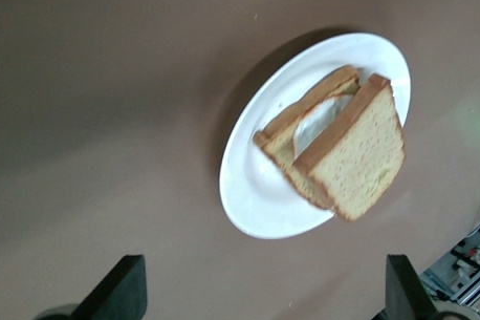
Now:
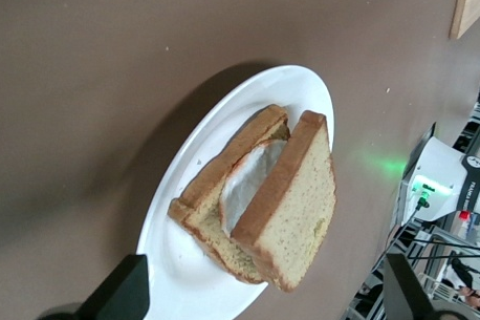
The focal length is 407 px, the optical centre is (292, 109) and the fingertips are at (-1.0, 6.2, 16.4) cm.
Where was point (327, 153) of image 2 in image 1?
[392, 112]
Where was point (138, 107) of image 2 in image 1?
[231, 59]
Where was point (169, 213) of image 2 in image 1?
[253, 141]
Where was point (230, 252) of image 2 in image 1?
[300, 179]
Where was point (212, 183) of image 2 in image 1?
[287, 122]
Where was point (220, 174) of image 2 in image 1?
[295, 117]
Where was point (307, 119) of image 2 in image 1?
[373, 80]
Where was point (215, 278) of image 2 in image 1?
[289, 197]
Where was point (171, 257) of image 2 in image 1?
[252, 171]
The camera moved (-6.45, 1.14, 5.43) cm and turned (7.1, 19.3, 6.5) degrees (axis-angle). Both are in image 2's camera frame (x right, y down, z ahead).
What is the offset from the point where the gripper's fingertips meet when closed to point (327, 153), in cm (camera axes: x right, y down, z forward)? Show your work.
Same point in image 1: (392, 112)
Lens distortion: small
Corrected for the turn = (392, 112) rotated by (-7.1, -19.3, -6.5) degrees = (256, 159)
Disparity in x = 256 - 327 = -71 px
Pixels from centre = 256 - 292 = -36 px
Depth = (focal length * move right - pixels from centre * move ahead) / disparity = (407 * (-6.45) - (-36) * 5.43) / (-71) = (-2625.15 - (-195.48)) / (-71) = -2429.67 / (-71) = 34.2 cm
Right of the camera = (x - centre x) * depth / focal length = (327 - 292) * 34.2 / 407 = 2.9 cm
Down from the camera = (y - centre y) * depth / focal length = (153 - 109) * 34.2 / 407 = 3.7 cm
Offset = (right, down, depth) - fingertips = (2.9, 3.7, 34.2) - (-1.0, 6.2, 16.4) = (3.9, -2.5, 17.8) cm
Would the fingertips close on that exact spot? no
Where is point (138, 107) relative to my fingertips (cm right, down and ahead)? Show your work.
Same point in image 1: (231, 59)
Lens distortion: small
Corrected for the turn = (231, 59) rotated by (-7.1, -19.3, -6.5) degrees = (75, 124)
Disparity in x = 75 - 138 = -63 px
Pixels from centre = 75 - 292 = -217 px
Depth = (focal length * move right - pixels from centre * move ahead) / disparity = (407 * (-6.45) - (-217) * 5.43) / (-63) = (-2625.15 - (-1178.31)) / (-63) = -1446.84 / (-63) = 23.0 cm
Right of the camera = (x - centre x) * depth / focal length = (138 - 292) * 23.0 / 407 = -8.7 cm
Down from the camera = (y - centre y) * depth / focal length = (107 - 109) * 23.0 / 407 = -0.1 cm
Offset = (right, down, depth) - fingertips = (-8.7, -0.1, 23.0) - (-1.0, 6.2, 16.4) = (-7.7, -6.3, 6.6) cm
Would the fingertips close on that exact spot? no
